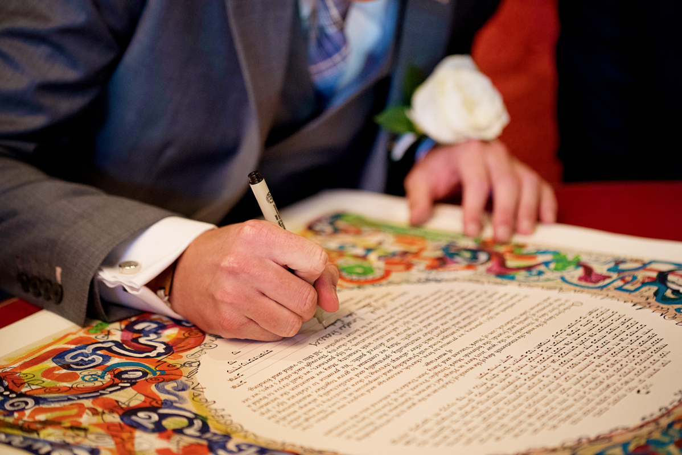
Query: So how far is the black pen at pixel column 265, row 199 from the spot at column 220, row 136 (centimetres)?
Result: Straight line: 21.3 cm.
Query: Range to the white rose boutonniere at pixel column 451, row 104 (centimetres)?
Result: That's 76.0 cm.
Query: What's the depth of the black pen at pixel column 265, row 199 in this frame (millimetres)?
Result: It's 535 mm away.
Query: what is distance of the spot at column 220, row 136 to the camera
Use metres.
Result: 0.729 m or so.
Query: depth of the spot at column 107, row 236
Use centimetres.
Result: Its depth is about 56.7 cm.
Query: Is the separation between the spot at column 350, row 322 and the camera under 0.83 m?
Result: Yes
